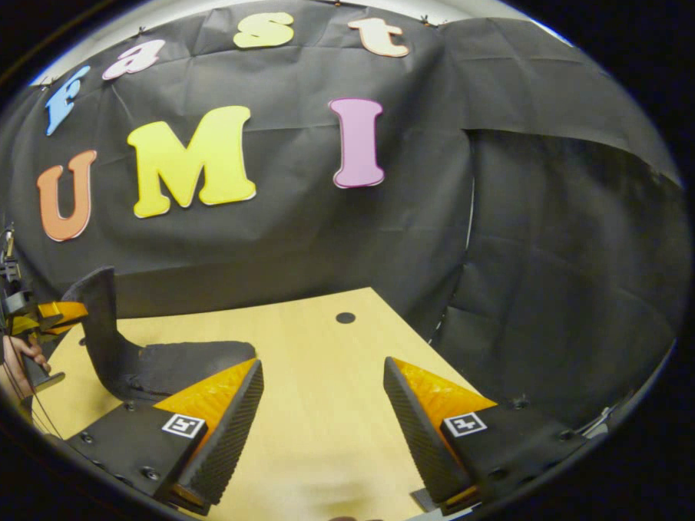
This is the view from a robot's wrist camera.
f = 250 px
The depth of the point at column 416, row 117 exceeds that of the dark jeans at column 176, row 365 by 260 millimeters.
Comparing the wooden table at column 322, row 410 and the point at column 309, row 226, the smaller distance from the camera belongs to the wooden table at column 322, row 410.
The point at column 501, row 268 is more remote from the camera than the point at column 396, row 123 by 135 millimeters.
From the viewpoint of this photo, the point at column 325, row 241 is 675 millimeters away.
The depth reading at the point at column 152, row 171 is 438 millimeters.
